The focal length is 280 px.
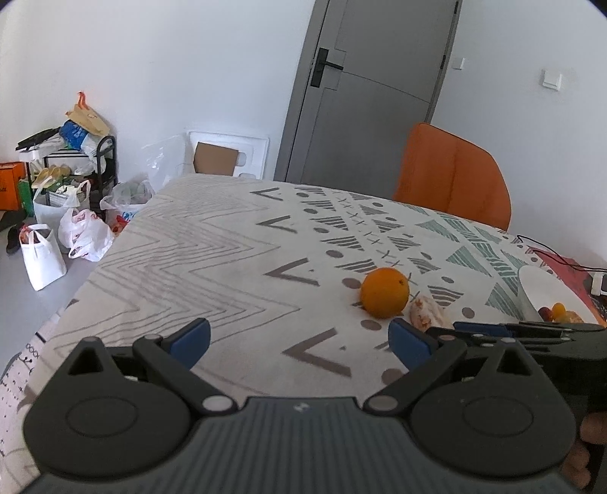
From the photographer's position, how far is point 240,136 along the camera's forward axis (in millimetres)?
1455

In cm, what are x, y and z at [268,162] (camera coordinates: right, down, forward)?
(-19.3, -53.0, 156.3)

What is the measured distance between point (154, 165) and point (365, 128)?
3.916 feet

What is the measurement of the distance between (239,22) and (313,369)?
1609 millimetres

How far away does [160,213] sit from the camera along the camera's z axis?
279mm

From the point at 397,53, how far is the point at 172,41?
1253mm

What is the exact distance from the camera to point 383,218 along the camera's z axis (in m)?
0.391

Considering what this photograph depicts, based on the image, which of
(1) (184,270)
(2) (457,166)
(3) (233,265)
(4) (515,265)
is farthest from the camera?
(2) (457,166)

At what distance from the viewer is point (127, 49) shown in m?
1.013

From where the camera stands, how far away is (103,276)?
0.603ft

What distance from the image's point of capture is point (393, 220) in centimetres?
39.5

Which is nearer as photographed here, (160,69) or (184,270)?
(184,270)

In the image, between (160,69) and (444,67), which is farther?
(444,67)

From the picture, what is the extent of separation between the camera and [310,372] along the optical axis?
0.535 ft

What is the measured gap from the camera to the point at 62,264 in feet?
3.122

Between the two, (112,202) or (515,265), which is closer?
(515,265)

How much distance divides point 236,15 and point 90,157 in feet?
3.498

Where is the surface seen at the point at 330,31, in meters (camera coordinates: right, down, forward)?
(0.154, -1.194, 1.163)

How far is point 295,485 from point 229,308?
164mm

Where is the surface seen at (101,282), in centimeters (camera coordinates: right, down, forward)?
(-15.6, 2.1, 17.8)

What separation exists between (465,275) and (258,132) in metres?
1.428

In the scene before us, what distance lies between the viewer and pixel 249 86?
130.6cm

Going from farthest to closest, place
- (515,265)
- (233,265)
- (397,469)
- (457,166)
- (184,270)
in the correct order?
(457,166) → (515,265) → (233,265) → (184,270) → (397,469)
